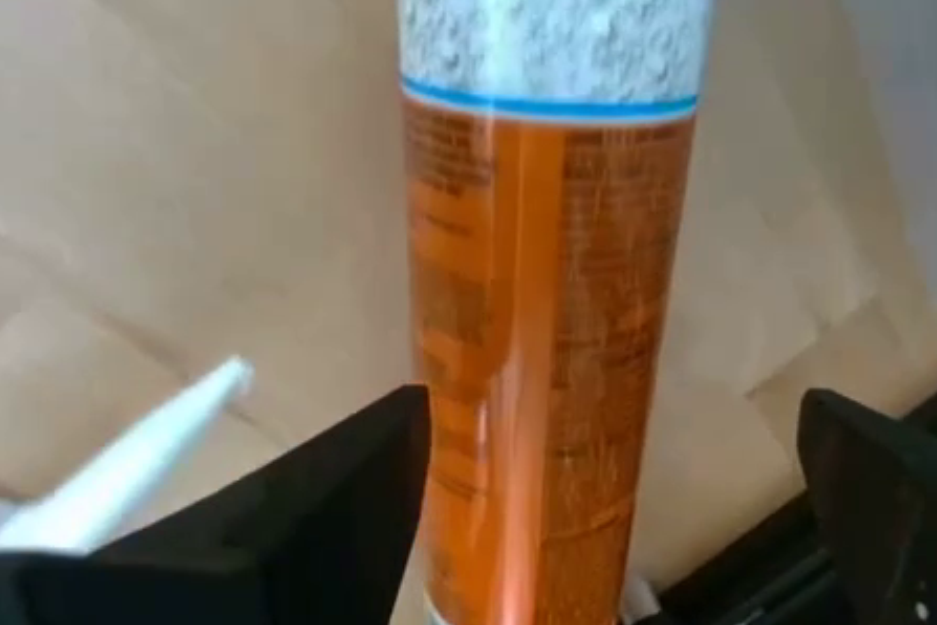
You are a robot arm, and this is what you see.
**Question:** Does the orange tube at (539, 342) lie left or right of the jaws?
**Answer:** left

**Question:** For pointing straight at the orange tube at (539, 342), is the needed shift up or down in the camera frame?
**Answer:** up

